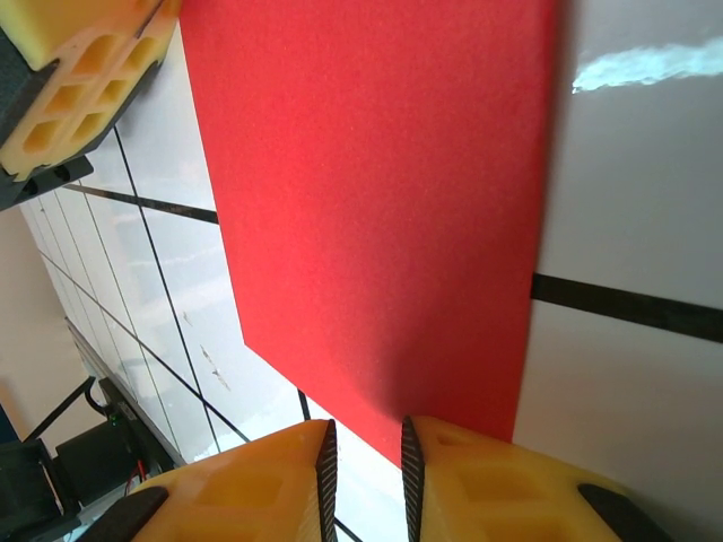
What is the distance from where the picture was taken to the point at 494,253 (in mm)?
64

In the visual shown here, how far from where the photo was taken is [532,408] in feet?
0.228

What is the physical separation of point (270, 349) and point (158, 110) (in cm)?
8.0

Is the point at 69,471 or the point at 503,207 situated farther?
the point at 69,471

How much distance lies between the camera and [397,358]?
0.090m

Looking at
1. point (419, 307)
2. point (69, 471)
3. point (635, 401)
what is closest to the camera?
point (635, 401)

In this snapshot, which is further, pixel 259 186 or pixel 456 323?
pixel 259 186

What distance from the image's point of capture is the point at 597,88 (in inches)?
1.87

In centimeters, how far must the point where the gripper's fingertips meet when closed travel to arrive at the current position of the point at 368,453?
2.2

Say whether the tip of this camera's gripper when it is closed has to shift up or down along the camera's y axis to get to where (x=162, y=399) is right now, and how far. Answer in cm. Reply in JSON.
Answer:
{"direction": "down", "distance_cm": 5.0}

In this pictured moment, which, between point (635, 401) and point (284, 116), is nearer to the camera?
point (635, 401)

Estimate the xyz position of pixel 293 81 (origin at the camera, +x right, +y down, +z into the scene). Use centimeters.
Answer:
(-1.3, -3.6, 8.3)

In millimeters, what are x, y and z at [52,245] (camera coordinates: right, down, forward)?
(-312, -31, 447)

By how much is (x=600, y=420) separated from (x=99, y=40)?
10.7cm

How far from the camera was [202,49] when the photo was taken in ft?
0.336

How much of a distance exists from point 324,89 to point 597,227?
50 mm

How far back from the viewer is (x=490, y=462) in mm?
70

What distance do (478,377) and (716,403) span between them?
0.107ft

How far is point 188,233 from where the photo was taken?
154 millimetres

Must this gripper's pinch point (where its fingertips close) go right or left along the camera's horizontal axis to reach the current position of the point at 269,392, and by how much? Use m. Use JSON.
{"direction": "left", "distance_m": 0.033}

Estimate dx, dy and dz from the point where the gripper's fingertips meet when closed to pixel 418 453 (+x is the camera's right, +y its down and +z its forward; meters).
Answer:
(0.008, -0.005, -0.018)

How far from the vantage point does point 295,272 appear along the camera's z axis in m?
0.108

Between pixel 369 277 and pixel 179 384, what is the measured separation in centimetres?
20.1

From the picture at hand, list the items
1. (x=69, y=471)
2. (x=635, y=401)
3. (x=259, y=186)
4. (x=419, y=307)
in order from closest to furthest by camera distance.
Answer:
(x=635, y=401) < (x=419, y=307) < (x=259, y=186) < (x=69, y=471)

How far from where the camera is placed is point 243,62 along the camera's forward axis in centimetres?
9.3

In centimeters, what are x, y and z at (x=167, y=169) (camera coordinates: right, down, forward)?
(-6.4, -3.5, 14.7)
